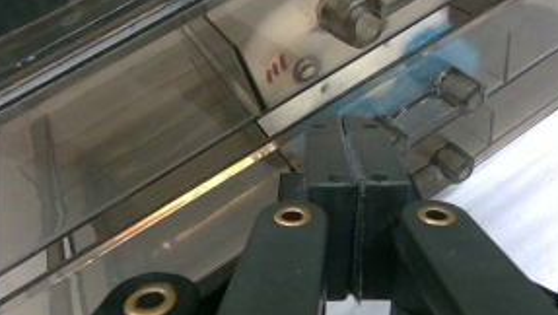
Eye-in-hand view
Input: Tell me the distance between the point at (115, 80) and the point at (34, 255). (in cm)
Output: 4.2 centimeters
Input: Estimate how far from the lens the point at (115, 80) is. (in cm)
Output: 7.8 centimeters
Input: Which is the more distant of the point at (475, 253) and the point at (179, 247)?
Output: the point at (179, 247)
Input: What distance is the point at (34, 255) from the camera at? (in cm)
Output: 9.1 centimeters
